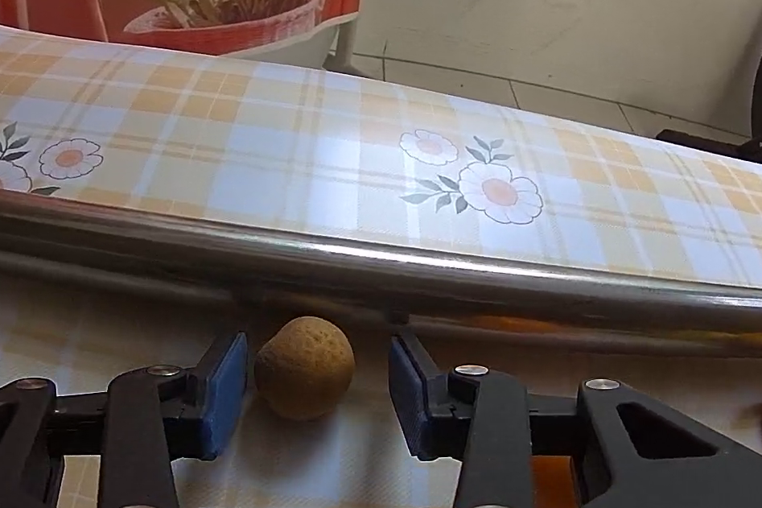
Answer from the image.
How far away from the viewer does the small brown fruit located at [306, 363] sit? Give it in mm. I'd estimate 150 millimeters.
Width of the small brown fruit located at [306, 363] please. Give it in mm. Something like 28 millimeters.
